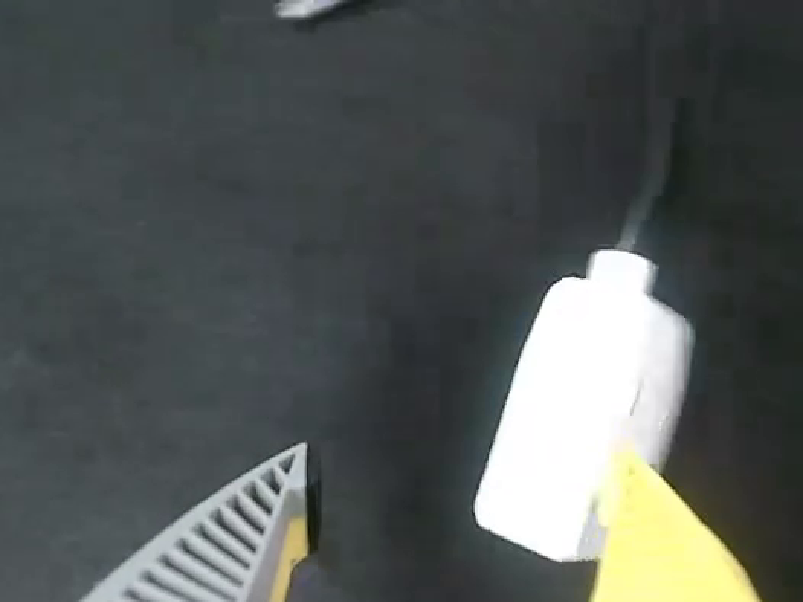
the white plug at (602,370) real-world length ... 5 cm
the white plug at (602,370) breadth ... 3 cm
